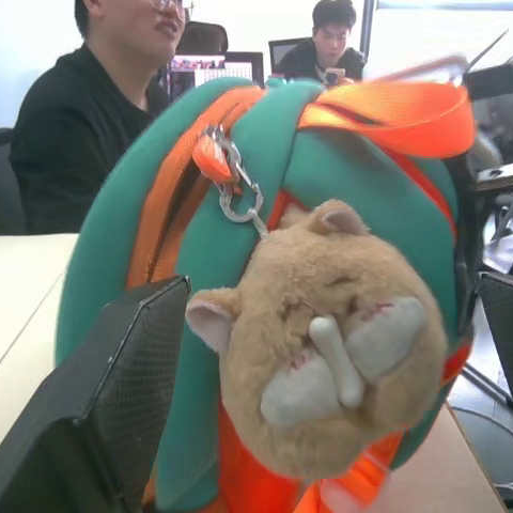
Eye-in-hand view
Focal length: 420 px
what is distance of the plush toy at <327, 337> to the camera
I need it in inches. 4.3 inches
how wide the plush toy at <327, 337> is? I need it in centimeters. 6.5 centimeters
